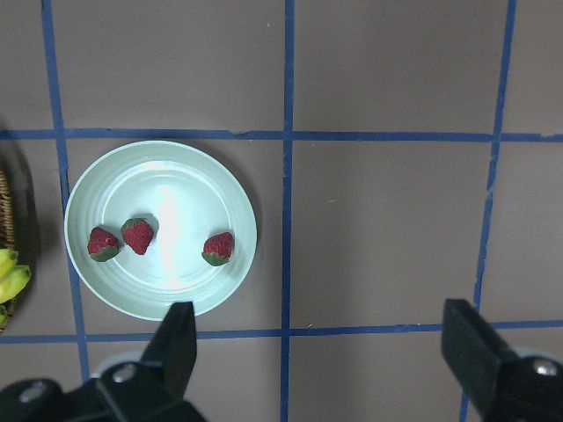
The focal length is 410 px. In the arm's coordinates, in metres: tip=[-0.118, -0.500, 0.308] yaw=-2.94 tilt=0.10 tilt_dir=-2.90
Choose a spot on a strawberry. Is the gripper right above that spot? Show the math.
Strawberry: at (217, 248)
Where the gripper would land: (278, 190)
Gap right in the image ≈ -0.067 m
Gap up in the image ≈ -0.055 m
Image right, in the arm's axes = (cos(yaw), sin(yaw)) = (cos(-2.94), sin(-2.94)) = (-0.980, -0.200)
Image up, in the arm's axes = (-sin(yaw), cos(yaw)) = (0.200, -0.980)
Move = gap right × image right + gap up × image up = -0.067 × (-0.980, -0.200) + (-0.055) × (0.200, -0.980) = (0.055, 0.067) m
Target = tip + move = (-0.118, -0.500) + (0.055, 0.067) = (-0.063, -0.433) m
Distance to move = √(0.055² + 0.067²) = 0.087 m
Lined up (within 0.02 m)? 0.087 ≥ 0.02, so no
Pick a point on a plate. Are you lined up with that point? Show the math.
Plate: at (164, 182)
Where the gripper would land: (278, 190)
Gap right in the image ≈ -0.122 m
Gap up in the image ≈ 0.014 m
Image right, in the arm's axes = (cos(yaw), sin(yaw)) = (cos(-2.94), sin(-2.94)) = (-0.980, -0.200)
Image up, in the arm's axes = (-sin(yaw), cos(yaw)) = (0.200, -0.980)
Move = gap right × image right + gap up × image up = -0.122 × (-0.980, -0.200) + 0.014 × (0.200, -0.980) = (0.122, 0.011) m
Target = tip + move = (-0.118, -0.500) + (0.122, 0.011) = (0.004, -0.489) m
Distance to move = √(0.122² + 0.011²) = 0.122 m
Lined up (within 0.02 m)? 0.122 ≥ 0.02, so no
